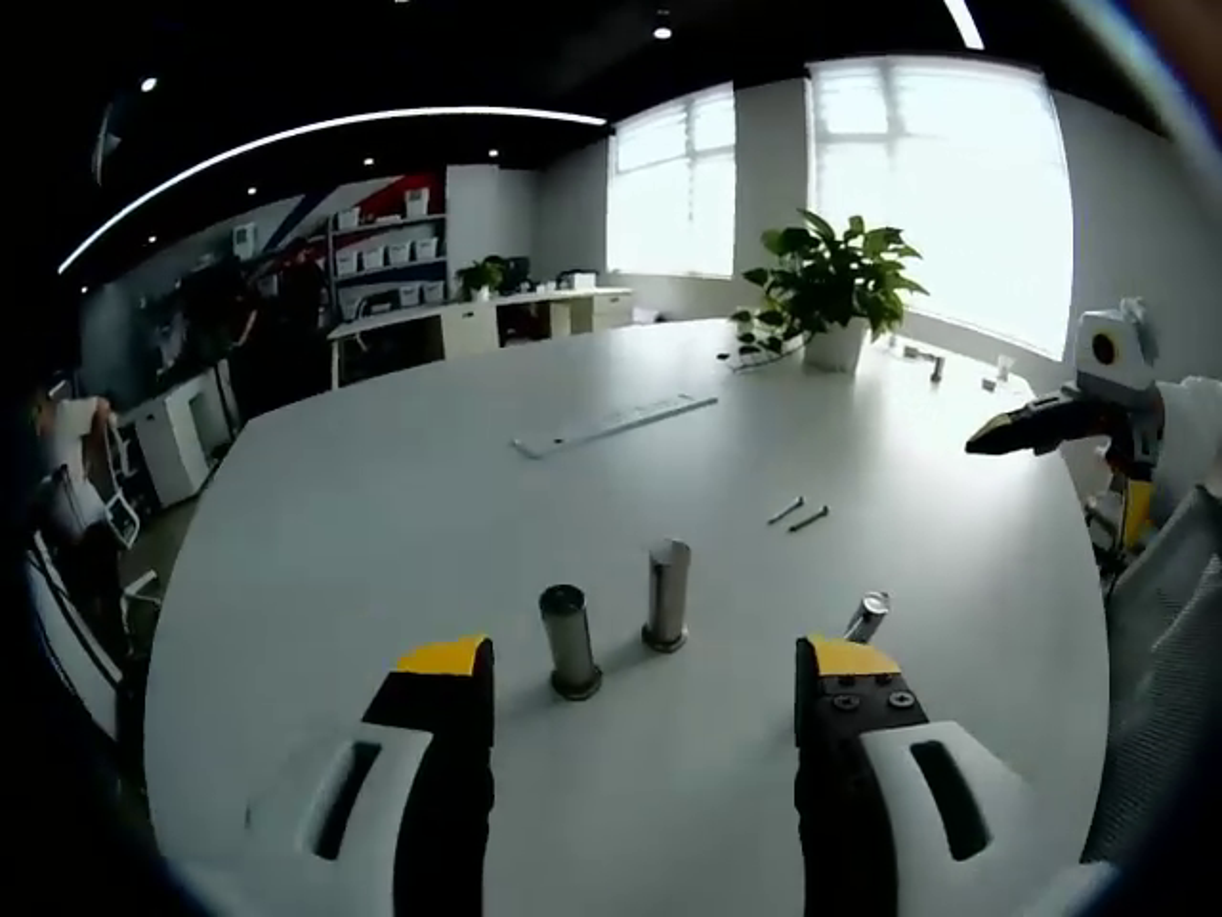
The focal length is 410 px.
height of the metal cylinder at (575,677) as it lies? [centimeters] 6.4
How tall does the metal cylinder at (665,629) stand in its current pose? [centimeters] 6.4
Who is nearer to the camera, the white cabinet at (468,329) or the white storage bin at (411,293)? white cabinet
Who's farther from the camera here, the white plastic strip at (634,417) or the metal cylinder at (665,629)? white plastic strip
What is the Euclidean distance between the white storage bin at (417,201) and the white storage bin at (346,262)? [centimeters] 110.8
